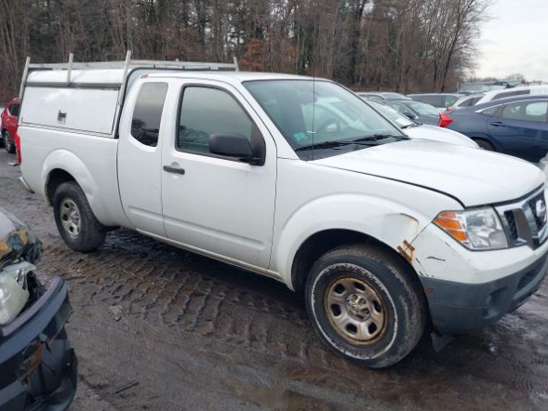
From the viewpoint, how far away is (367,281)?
2.92 m

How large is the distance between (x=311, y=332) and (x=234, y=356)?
2.11 ft

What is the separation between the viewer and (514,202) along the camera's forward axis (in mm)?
2809

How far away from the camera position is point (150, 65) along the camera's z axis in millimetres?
4876

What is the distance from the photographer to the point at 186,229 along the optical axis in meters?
3.98

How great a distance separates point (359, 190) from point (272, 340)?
1.34 metres

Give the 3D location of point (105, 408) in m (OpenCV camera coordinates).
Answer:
(-0.99, 1.20, 2.78)

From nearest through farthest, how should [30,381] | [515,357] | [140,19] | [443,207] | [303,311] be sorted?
[30,381]
[443,207]
[515,357]
[303,311]
[140,19]

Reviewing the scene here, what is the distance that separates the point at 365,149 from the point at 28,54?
104 feet

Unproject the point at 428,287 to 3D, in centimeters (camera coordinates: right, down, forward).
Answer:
(89, 47, 269)

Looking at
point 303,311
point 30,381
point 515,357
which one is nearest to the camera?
point 30,381

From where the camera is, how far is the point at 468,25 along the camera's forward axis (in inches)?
1555

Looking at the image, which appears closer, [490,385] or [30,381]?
[30,381]

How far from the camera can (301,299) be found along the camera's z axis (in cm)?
411

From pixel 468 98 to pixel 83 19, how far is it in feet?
87.1

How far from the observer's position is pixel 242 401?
9.26ft

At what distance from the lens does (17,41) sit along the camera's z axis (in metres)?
30.3

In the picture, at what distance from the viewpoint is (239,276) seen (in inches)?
179

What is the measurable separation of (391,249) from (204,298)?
6.18ft

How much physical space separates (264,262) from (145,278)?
5.28ft

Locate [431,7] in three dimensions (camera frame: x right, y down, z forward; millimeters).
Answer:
(12978, -16313, 38949)

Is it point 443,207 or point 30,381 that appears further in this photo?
point 443,207

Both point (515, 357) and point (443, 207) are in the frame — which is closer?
point (443, 207)
